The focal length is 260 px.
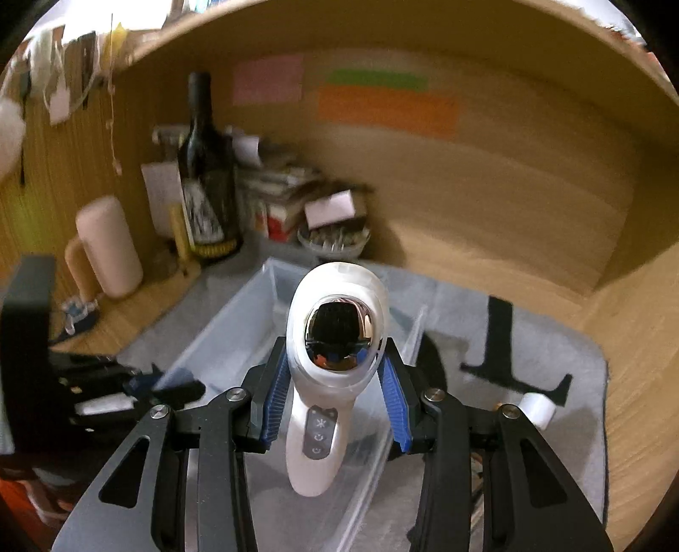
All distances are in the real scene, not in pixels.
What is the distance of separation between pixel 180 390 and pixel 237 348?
9.0 centimetres

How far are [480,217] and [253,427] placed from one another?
1.281ft

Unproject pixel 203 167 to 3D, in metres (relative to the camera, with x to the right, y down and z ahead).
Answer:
(-0.154, -0.138, 0.266)

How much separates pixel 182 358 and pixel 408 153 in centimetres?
36.9

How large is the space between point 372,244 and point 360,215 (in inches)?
2.41

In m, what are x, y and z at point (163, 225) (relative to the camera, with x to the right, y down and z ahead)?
(-0.311, -0.105, 0.402)

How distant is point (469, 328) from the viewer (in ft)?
0.989

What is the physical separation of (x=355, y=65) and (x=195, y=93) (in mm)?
224

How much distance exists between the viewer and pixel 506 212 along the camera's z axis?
314 mm

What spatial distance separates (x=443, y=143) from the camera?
1.000ft

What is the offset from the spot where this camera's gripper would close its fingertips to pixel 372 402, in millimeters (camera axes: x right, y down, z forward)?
(37, 77, 99)

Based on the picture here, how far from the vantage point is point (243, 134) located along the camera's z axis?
0.298m

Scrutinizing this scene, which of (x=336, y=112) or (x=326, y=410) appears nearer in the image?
(x=326, y=410)

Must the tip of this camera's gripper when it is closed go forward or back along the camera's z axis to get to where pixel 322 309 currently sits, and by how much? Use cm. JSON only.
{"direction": "back", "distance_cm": 2.9}

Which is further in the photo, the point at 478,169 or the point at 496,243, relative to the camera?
the point at 496,243

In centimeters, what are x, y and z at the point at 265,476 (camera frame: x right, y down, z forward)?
(-5.5, 15.9, 16.7)

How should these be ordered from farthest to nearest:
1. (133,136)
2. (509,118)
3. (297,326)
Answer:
(133,136), (509,118), (297,326)

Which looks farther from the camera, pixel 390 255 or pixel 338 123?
pixel 390 255

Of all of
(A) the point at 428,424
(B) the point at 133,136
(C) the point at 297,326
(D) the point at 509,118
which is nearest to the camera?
(A) the point at 428,424

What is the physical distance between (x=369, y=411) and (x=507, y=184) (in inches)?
13.44

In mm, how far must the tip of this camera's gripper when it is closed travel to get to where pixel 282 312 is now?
178

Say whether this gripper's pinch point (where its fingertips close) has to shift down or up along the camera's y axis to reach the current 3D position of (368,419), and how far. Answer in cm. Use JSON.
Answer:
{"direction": "down", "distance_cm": 8.8}

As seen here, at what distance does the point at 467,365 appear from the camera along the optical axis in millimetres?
259

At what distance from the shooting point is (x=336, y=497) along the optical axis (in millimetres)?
157

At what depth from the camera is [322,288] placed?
0.336ft

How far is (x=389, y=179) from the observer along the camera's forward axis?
37.1cm

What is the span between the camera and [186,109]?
1.191 feet
